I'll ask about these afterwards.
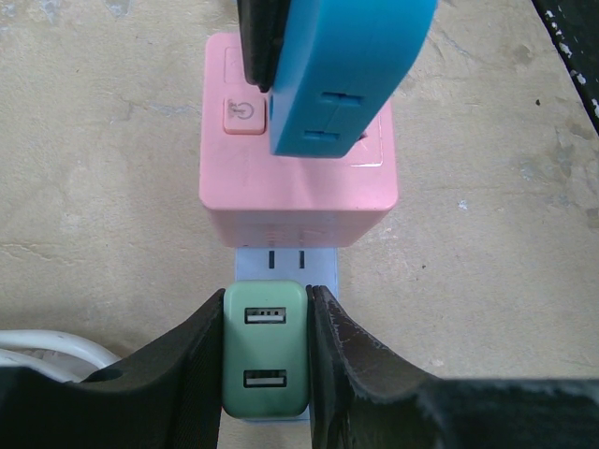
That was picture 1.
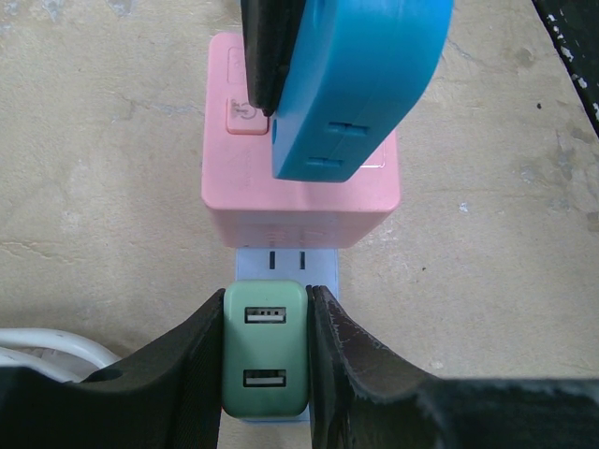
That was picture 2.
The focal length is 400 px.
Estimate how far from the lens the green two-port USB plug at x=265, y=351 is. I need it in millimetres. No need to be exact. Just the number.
118
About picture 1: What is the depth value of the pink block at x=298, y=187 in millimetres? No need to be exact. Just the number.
117
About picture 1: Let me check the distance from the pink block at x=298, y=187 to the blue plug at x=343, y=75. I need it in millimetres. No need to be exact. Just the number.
57
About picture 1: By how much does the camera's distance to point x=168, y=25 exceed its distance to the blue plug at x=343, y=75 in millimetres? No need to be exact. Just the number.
164
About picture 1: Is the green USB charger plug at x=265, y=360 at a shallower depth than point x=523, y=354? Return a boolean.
True
